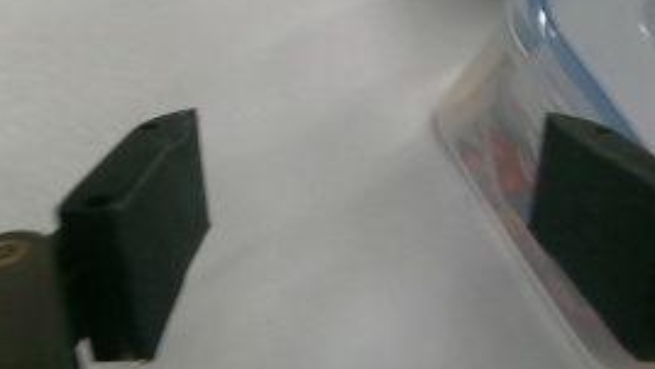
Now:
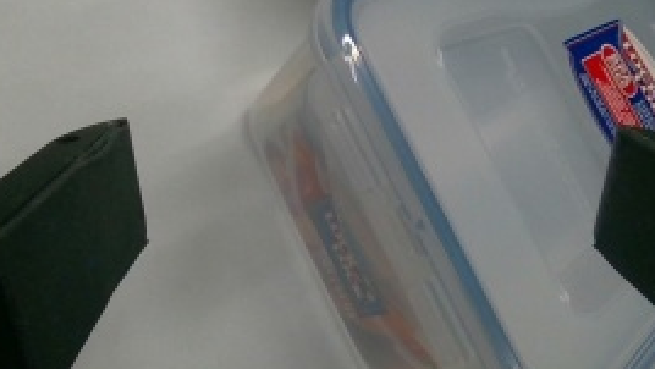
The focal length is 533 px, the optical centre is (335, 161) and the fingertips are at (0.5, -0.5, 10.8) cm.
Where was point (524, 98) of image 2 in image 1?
out of view
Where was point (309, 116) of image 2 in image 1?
[507, 109]
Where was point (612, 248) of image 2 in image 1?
out of view
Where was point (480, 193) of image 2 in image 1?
out of view
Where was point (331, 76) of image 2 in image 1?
[534, 68]
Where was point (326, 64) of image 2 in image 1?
[527, 57]
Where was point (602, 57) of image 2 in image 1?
out of view
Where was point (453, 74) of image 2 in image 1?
out of view
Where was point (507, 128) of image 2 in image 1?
out of view
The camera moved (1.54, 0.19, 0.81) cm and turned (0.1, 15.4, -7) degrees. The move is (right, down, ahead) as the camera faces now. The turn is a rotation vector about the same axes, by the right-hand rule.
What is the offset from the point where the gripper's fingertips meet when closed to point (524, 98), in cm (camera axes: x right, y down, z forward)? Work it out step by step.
In image 1: out of view, so can't triangulate
Depth: about 14.9 cm
Right of the camera = (x - centre x) * depth / focal length = (524 - 335) * 14.9 / 533 = 5.3 cm
Down from the camera = (y - centre y) * depth / focal length = (98 - 161) * 14.9 / 533 = -1.8 cm
From the fingertips = (right, down, depth) - fingertips = (5.3, -1.8, 14.9) - (0.5, -0.5, 10.8) = (4.8, -1.3, 4.1) cm
Between the fingers? no
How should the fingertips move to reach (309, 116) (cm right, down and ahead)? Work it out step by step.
In image 1: (507, 109)
Lens distortion: small
With the camera's turn undone = (507, 109) rotated by (-0.1, -15.4, 7) degrees = (363, 124)
Shift in x = 363 - 309 = 54 px
Pixels from centre = 363 - 335 = 28 px
Depth = (focal length * move right - pixels from centre * move ahead) / shift = (533 * 1.54 - 28 * 0.81) / 54 = (820.82 - 22.68) / 54 = 798.14 / 54 = 14.8 cm
Right of the camera = (x - centre x) * depth / focal length = (309 - 335) * 14.8 / 533 = -0.7 cm
Down from the camera = (y - centre y) * depth / focal length = (116 - 161) * 14.8 / 533 = -1.2 cm
From the fingertips = (right, down, depth) - fingertips = (-0.7, -1.2, 14.8) - (0.5, -0.5, 10.8) = (-1.2, -0.7, 4.0) cm
Between the fingers? no
